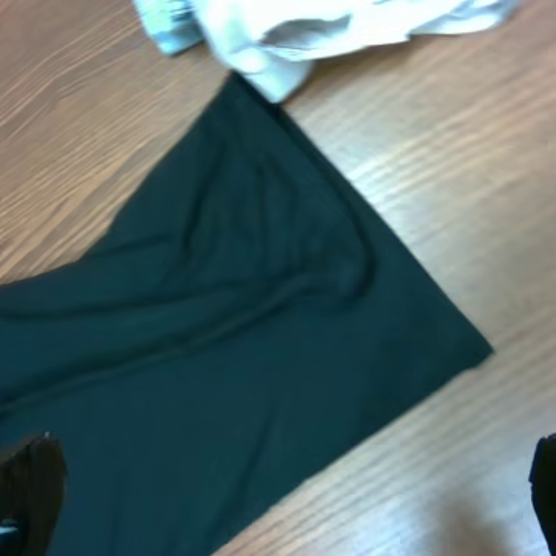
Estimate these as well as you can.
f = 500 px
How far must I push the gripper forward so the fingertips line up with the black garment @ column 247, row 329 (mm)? About 288 millimeters
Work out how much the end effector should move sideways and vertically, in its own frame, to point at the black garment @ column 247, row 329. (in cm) Left: 4.2 centimeters; down: 14.2 centimeters
